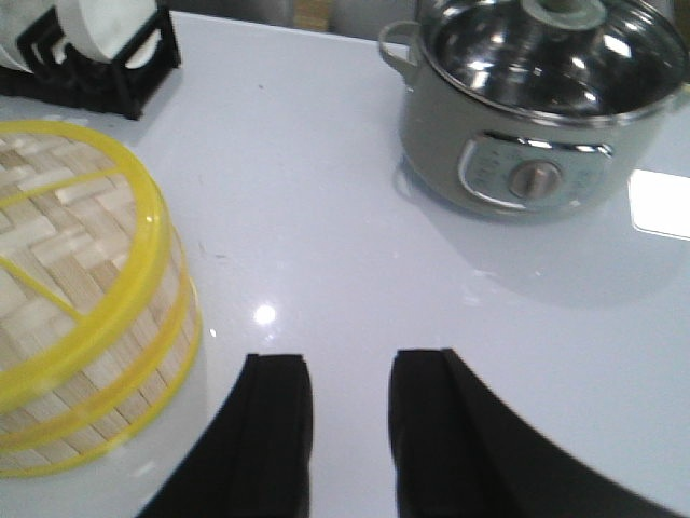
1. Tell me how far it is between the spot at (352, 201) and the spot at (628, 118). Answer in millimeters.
254 mm
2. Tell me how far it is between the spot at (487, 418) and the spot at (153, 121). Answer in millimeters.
601 mm
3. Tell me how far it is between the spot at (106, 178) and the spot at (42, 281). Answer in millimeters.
80 mm
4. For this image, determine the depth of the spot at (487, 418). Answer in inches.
3.4 in
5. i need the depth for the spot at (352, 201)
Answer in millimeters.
546 mm
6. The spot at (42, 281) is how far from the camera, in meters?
0.304 m
